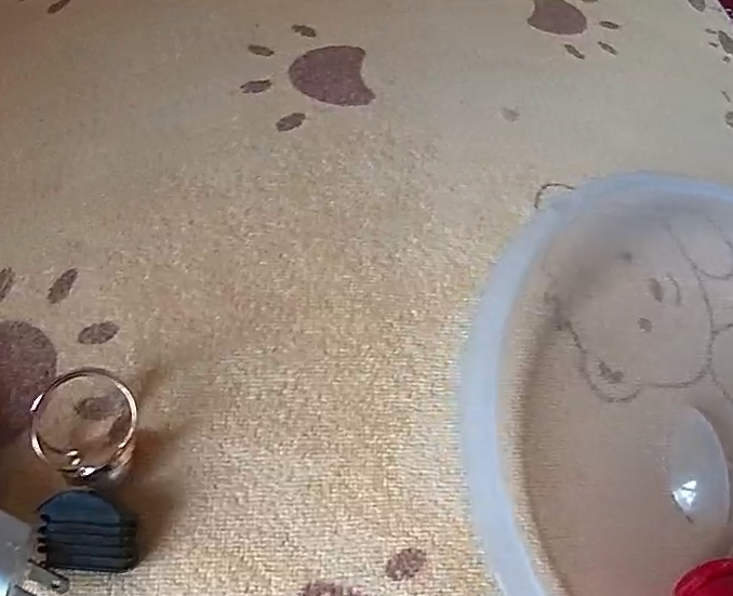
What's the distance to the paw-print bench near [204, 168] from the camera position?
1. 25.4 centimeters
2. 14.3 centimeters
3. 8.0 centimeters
1. 25.4 centimeters
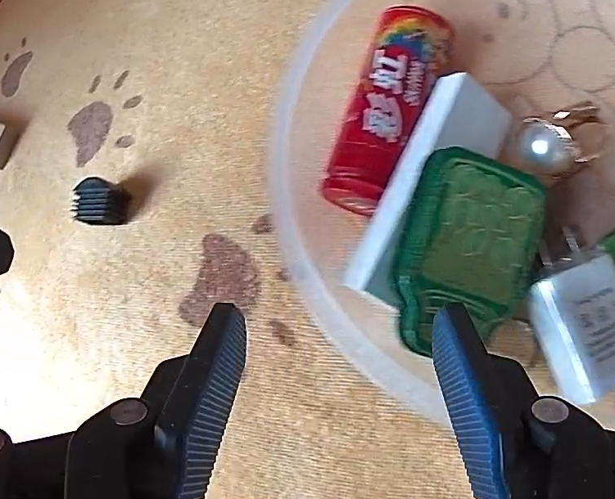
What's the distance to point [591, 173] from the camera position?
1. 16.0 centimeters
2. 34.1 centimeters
1. 16.0 centimeters
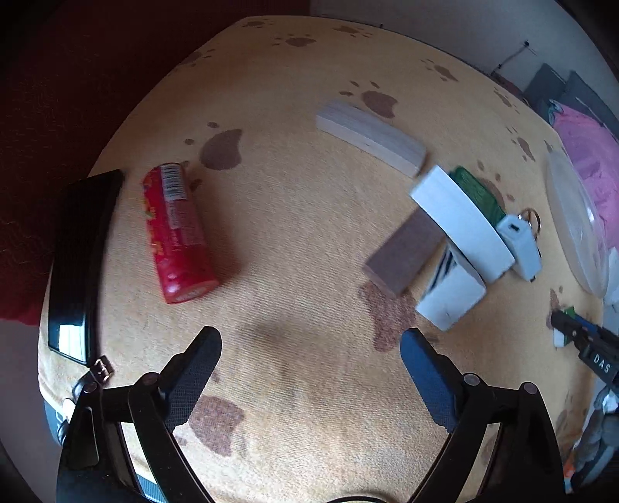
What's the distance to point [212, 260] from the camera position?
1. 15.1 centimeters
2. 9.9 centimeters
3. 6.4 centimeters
1. 15.1 centimeters
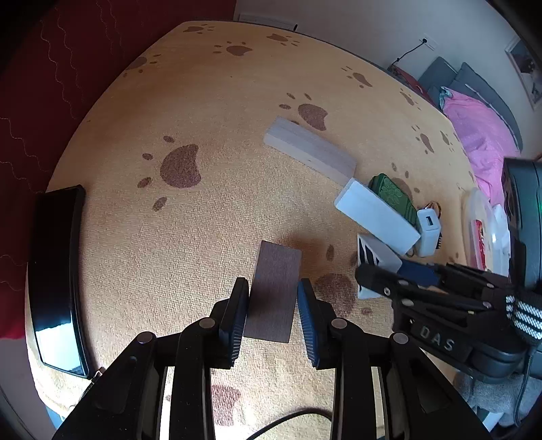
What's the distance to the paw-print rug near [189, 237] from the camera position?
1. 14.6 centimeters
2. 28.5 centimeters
1. 14.6 centimeters
